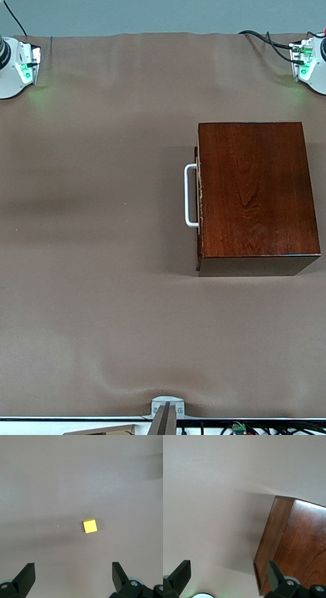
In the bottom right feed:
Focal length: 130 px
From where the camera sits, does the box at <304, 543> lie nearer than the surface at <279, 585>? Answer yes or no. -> No.
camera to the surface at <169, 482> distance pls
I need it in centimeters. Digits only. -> 56.8
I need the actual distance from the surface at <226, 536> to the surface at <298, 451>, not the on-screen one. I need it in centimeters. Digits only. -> 48.9
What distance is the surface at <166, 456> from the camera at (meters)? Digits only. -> 0.547
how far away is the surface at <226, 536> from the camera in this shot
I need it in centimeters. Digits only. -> 62.5
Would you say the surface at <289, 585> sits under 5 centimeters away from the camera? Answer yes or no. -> No.
